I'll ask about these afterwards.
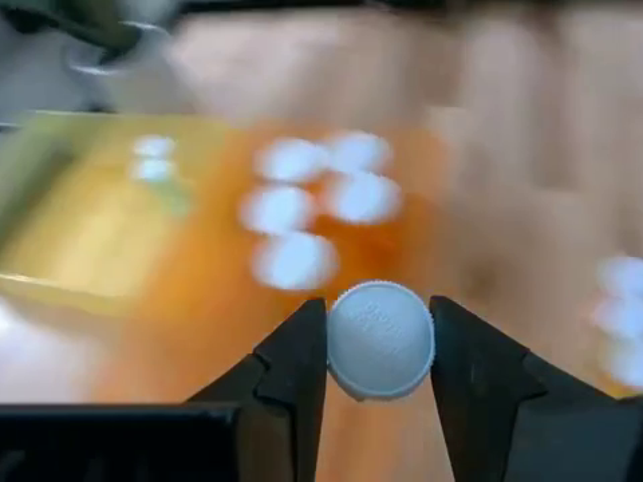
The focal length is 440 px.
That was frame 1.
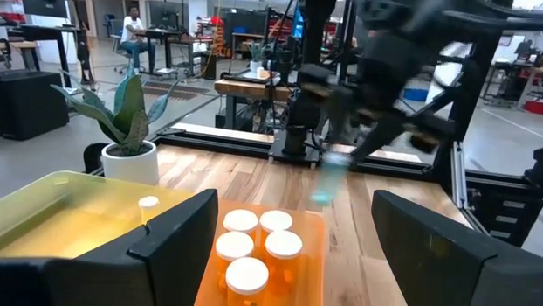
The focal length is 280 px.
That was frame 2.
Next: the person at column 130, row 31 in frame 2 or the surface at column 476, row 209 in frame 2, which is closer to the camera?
The surface at column 476, row 209 in frame 2
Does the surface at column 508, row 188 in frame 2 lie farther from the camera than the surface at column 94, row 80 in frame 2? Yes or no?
No
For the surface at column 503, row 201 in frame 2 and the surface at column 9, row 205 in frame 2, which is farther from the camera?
The surface at column 503, row 201 in frame 2
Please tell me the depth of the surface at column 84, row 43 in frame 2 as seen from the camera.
390.6 centimeters
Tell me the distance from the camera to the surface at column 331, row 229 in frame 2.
49.6 centimeters
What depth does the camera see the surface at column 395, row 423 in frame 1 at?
28.2 centimeters
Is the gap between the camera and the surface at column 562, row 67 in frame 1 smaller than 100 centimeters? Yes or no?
Yes
